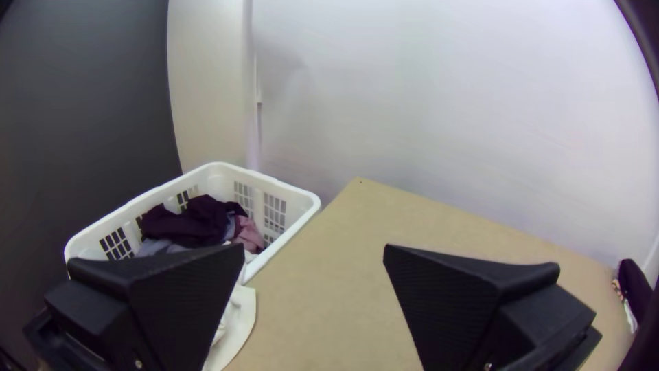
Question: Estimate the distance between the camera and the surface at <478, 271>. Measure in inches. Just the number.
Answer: 2.0

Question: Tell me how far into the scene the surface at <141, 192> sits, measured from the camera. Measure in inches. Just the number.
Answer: 39.0

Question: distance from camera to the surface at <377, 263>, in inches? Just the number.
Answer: 14.6

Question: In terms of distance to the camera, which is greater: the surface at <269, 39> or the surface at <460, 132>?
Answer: surface at <269, 39>

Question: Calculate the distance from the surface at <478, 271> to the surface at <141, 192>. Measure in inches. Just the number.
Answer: 52.1

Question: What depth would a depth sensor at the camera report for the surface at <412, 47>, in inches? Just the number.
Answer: 18.4

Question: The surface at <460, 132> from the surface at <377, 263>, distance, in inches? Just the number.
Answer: 16.0

